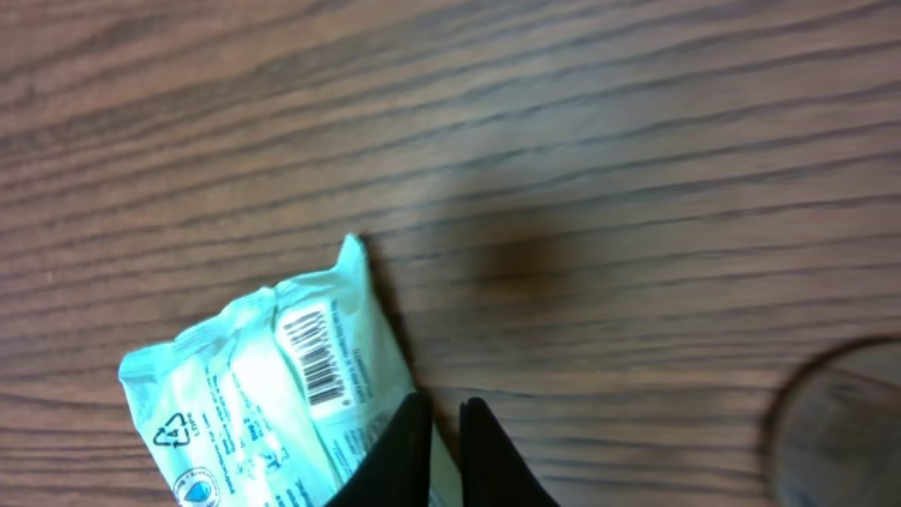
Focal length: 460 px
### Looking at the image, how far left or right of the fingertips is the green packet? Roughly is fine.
left: 2 inches

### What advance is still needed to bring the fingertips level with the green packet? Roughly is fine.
about 1 inch

